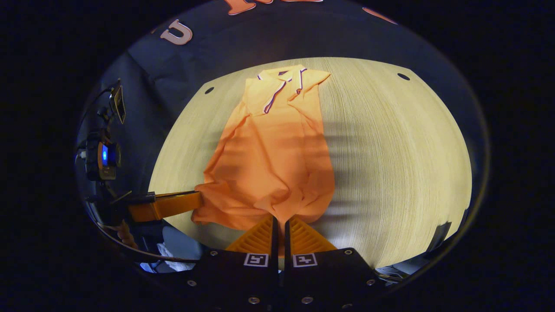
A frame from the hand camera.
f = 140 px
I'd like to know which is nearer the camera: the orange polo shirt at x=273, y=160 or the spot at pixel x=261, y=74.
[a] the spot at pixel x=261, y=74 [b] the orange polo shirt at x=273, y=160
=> b
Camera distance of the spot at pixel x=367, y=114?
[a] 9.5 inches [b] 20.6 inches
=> a
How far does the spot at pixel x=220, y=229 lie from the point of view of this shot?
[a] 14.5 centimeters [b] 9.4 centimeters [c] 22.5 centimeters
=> c
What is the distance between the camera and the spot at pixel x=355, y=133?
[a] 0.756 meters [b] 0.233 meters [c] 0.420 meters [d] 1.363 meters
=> b
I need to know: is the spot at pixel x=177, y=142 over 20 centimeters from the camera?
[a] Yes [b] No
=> a
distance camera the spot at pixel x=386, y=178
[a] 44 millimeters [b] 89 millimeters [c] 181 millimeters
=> c
